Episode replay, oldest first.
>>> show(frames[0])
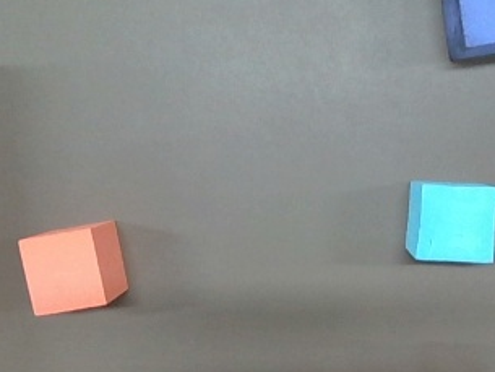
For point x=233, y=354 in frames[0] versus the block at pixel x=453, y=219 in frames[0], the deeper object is point x=233, y=354 in frames[0].
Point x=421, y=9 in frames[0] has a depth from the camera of 52.1 centimetres.
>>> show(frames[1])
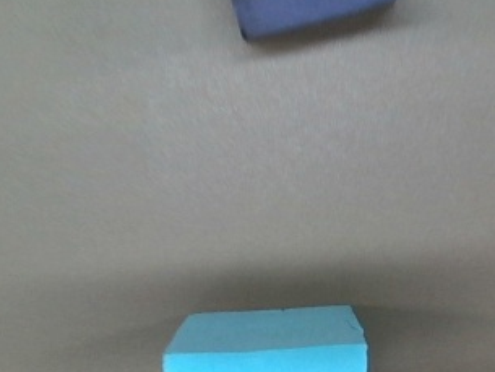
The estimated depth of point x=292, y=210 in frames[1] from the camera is 23.8 centimetres.
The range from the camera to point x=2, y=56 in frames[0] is 56.4 centimetres.
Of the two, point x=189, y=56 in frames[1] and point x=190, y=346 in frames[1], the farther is point x=189, y=56 in frames[1].
